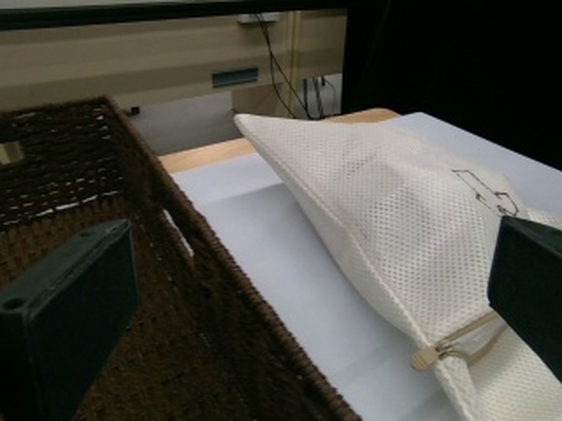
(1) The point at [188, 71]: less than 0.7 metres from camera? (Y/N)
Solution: N
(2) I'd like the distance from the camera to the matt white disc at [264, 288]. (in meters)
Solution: Not in view
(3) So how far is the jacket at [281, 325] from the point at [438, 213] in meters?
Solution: No jacket visible
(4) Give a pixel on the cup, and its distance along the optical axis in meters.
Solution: Not in the image
